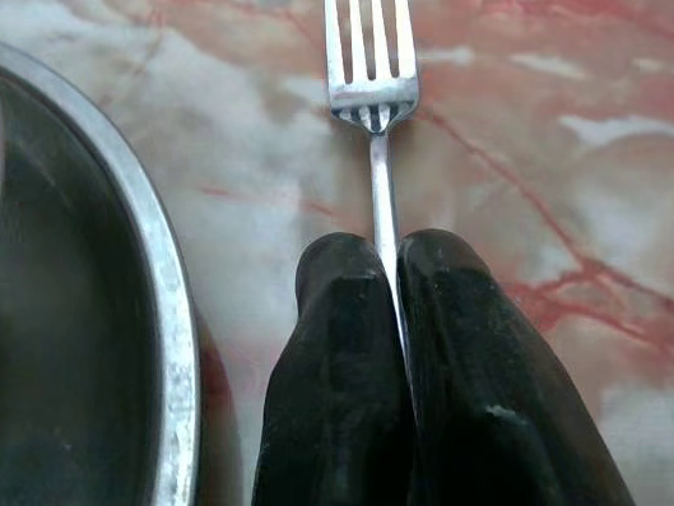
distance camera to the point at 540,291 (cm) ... 11.7
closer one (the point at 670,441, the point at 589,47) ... point at 670,441
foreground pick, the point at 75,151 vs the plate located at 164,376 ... plate located at 164,376
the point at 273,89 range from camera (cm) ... 14.9
